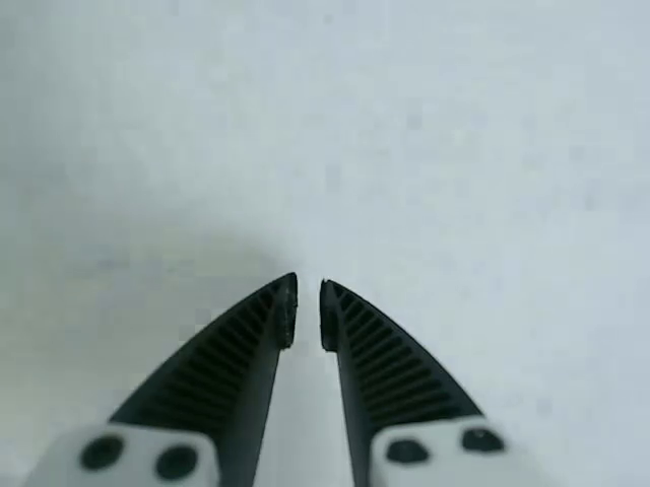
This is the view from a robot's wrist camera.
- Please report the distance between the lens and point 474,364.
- around 0.167 m
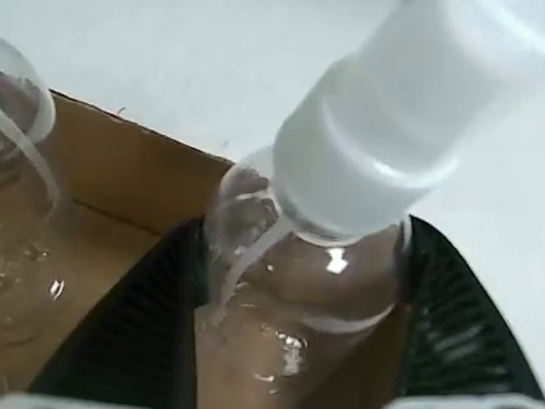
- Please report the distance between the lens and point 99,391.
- around 0.088 m
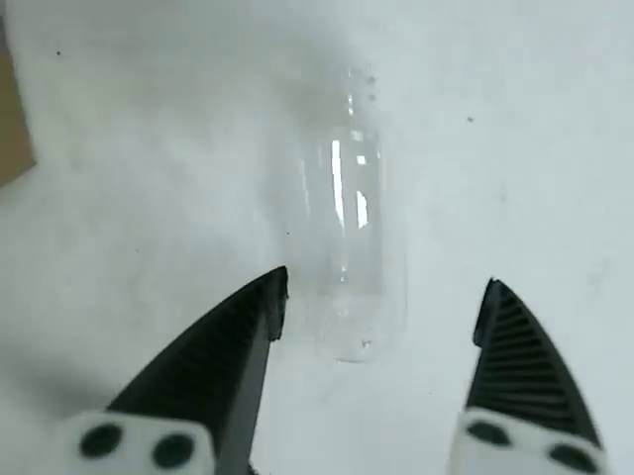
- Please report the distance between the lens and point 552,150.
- around 0.172 m
